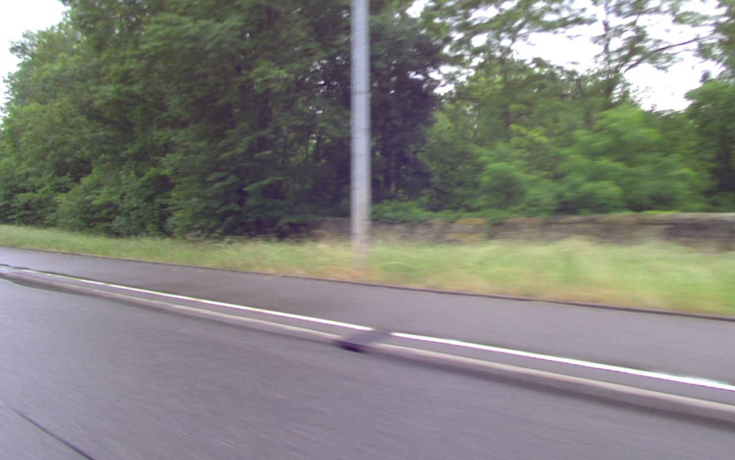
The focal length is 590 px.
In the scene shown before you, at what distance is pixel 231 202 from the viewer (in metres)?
18.3

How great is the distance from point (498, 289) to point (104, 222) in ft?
80.1

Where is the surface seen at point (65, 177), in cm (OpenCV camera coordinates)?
(-1885, -320, 3770)

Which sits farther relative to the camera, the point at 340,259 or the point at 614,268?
the point at 340,259

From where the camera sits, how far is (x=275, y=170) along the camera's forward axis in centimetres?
1887

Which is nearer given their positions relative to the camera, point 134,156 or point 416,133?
point 416,133

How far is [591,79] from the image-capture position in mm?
16397

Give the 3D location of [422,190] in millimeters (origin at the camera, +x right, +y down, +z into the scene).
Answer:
(2028, -1427, 21367)

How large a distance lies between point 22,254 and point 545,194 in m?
18.6

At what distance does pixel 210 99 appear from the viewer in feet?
63.0

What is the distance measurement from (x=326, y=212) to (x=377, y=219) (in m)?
3.17

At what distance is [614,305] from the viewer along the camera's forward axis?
728 cm

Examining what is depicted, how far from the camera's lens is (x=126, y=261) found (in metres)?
16.9

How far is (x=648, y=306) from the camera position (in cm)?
715

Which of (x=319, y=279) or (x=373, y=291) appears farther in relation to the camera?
(x=319, y=279)

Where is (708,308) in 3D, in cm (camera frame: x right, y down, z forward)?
(399, 89, 668)

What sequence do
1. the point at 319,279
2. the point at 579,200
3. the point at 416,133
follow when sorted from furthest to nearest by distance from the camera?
the point at 416,133
the point at 579,200
the point at 319,279

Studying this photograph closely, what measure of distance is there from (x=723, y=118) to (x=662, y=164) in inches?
694

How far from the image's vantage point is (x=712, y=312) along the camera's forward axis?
6.58 metres

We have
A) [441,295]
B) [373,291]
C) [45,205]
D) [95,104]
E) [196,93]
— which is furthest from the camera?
[45,205]

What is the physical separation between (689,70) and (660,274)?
15.0 meters

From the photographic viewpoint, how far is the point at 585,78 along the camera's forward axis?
17.0m

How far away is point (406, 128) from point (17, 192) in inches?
1172
